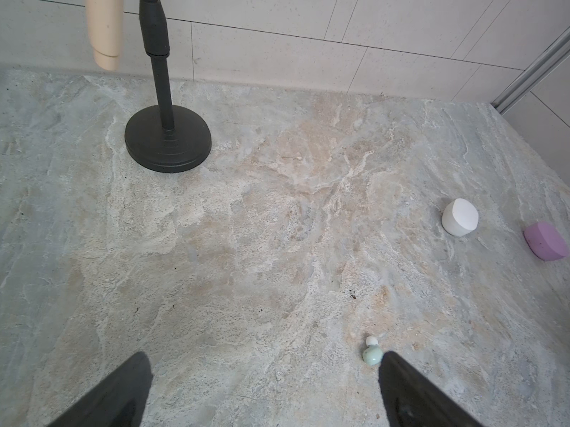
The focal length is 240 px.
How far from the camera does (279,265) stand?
0.937 feet

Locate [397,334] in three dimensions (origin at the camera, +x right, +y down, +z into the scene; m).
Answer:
(0.128, 0.132, 0.282)

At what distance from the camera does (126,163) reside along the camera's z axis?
30.0 cm

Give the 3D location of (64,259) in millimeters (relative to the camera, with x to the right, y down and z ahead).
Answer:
(-226, 44, 223)

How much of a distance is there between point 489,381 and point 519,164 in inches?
18.38

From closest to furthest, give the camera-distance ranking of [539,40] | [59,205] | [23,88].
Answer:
[59,205], [23,88], [539,40]

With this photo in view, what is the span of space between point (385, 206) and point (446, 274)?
4.70 inches

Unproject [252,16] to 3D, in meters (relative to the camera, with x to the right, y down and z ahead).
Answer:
(-0.057, -0.300, 0.405)

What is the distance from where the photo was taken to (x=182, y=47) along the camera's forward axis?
0.408 m

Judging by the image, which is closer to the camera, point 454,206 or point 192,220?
point 192,220

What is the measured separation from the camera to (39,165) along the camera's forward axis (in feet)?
0.875

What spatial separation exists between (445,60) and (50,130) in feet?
2.450

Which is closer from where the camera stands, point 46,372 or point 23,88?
point 46,372

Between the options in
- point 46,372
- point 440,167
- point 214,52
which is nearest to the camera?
point 46,372

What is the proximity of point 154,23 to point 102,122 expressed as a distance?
0.175 metres

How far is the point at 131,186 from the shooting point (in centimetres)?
28.6

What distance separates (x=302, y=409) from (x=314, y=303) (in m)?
0.094

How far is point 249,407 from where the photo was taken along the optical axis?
0.205 meters

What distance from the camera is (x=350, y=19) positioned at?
45.3cm

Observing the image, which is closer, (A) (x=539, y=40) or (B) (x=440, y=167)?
(B) (x=440, y=167)

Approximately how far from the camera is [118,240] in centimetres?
24.7

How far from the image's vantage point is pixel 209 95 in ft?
1.358

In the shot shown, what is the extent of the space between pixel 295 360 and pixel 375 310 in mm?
115
